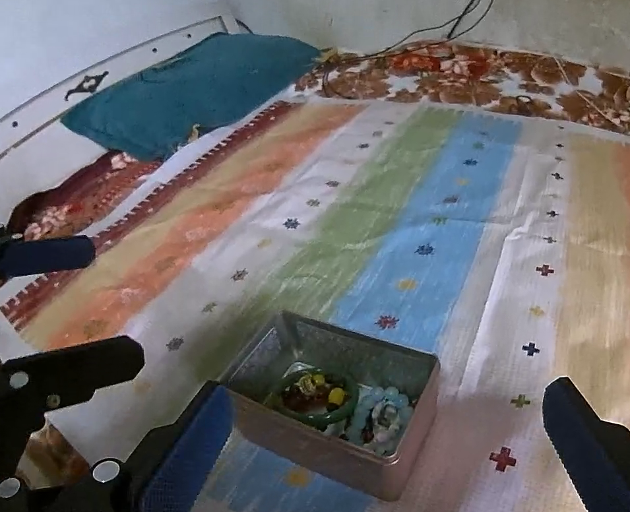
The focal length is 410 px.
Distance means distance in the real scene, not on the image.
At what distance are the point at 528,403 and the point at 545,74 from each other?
88.0 cm

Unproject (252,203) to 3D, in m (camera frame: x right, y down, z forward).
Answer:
(-0.097, -0.080, 0.615)

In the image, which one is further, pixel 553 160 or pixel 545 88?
pixel 545 88

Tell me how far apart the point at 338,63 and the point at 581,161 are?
2.533 ft

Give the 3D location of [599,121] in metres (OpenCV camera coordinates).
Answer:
(0.582, -0.300, 0.666)

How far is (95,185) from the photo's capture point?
806 mm

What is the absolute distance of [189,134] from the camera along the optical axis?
85.9cm

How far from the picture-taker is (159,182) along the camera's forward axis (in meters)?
0.764

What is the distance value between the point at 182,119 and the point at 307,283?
0.613 metres

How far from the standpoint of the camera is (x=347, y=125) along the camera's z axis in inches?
31.04

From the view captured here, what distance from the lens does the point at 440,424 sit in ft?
0.952

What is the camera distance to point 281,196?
617 millimetres

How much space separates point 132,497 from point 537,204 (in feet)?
1.803

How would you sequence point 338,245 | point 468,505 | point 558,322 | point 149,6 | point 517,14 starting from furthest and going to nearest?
point 149,6 → point 517,14 → point 338,245 → point 558,322 → point 468,505

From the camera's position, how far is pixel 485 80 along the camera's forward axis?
0.879 metres

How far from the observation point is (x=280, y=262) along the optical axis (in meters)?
0.489

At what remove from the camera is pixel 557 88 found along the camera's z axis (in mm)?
779

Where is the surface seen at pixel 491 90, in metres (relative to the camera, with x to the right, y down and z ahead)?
(0.397, -0.397, 0.833)

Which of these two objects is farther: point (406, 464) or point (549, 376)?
point (549, 376)

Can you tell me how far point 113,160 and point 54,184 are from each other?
170mm

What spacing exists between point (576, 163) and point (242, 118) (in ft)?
2.467

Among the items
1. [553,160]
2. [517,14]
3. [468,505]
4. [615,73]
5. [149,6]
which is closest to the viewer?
[468,505]

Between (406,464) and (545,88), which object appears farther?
(545,88)
